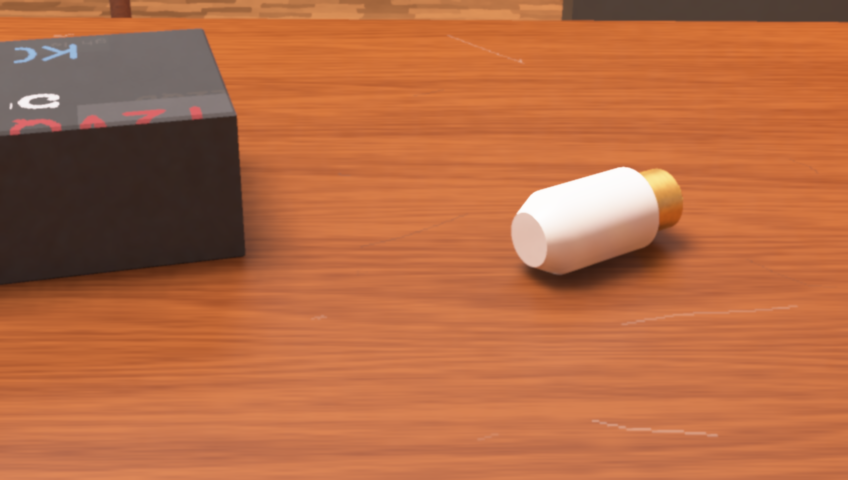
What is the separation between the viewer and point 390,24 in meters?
0.49

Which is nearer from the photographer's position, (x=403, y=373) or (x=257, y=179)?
(x=403, y=373)

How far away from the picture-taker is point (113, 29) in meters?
0.48

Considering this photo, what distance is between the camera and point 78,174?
11.14 inches

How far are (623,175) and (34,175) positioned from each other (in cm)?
14.8

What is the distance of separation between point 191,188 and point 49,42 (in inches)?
3.05

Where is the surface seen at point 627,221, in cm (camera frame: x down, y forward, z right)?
(-0.5, 29.6, 5.2)

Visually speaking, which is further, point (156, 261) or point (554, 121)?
point (554, 121)

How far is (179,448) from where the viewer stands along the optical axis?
0.767ft

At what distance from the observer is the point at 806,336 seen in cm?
27.6

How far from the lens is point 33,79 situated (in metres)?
0.31

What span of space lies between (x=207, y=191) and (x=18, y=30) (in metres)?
0.23

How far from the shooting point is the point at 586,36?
1.585ft

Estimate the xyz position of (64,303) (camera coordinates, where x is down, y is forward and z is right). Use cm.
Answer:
(1.6, 28.4, -8.8)

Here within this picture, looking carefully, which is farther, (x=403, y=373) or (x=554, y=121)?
(x=554, y=121)

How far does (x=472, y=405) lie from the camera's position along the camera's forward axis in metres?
0.25

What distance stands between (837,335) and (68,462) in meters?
0.18

